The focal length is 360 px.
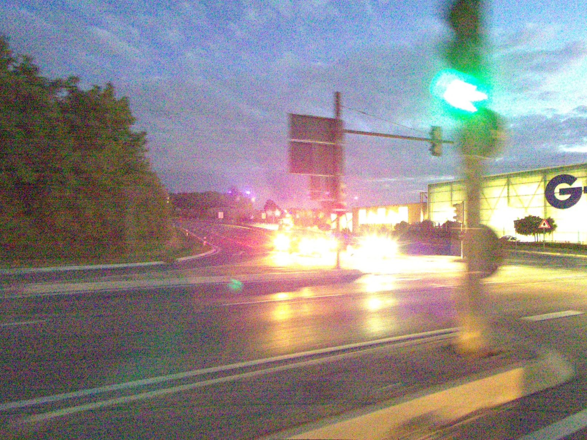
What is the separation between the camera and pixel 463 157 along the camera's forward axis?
391 cm

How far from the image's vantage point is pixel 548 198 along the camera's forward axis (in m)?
53.3

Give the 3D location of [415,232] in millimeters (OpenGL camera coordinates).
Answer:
(17814, -1802, -51596)

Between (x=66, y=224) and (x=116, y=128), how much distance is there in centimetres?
1451

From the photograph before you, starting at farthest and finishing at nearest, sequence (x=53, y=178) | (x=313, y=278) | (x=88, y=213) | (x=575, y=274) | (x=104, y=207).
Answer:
(x=104, y=207) > (x=88, y=213) > (x=53, y=178) > (x=575, y=274) > (x=313, y=278)

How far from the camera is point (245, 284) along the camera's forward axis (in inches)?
421

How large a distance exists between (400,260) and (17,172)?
69.0ft

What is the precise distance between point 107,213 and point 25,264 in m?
7.52

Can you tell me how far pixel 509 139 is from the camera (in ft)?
11.8

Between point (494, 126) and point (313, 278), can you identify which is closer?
point (494, 126)

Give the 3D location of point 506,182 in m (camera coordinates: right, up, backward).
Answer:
(36.56, 6.15, -59.61)

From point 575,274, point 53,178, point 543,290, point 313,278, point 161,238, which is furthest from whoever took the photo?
point 161,238

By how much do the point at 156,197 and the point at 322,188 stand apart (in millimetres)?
28339

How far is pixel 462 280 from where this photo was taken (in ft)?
12.9

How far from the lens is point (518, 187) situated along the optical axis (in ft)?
190

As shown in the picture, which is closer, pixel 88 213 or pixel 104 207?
pixel 88 213

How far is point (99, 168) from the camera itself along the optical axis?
24.9 meters

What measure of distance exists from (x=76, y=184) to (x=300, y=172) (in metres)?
14.6

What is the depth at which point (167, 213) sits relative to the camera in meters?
39.9

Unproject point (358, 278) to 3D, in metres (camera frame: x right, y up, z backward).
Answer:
(2.23, -1.92, -12.21)

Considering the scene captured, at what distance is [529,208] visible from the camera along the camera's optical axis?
5607cm

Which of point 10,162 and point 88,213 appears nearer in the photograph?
point 10,162

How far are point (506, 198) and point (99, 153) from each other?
6026 cm
